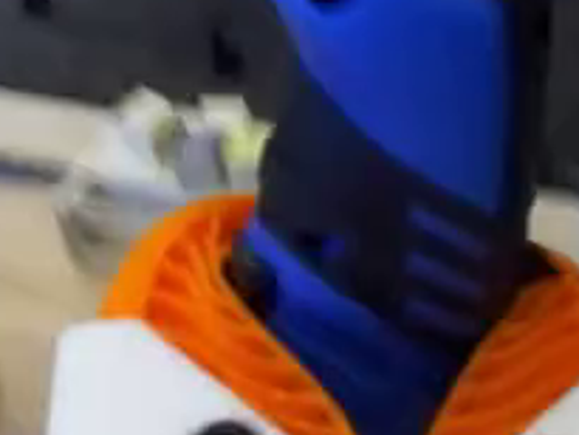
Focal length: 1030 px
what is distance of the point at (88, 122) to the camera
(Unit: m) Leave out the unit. 0.828
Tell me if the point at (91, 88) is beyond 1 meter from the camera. Yes.
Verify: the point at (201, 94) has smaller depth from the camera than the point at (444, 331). No.
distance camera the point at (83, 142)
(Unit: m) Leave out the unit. 0.811
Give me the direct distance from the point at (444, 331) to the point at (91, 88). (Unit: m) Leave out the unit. 2.350
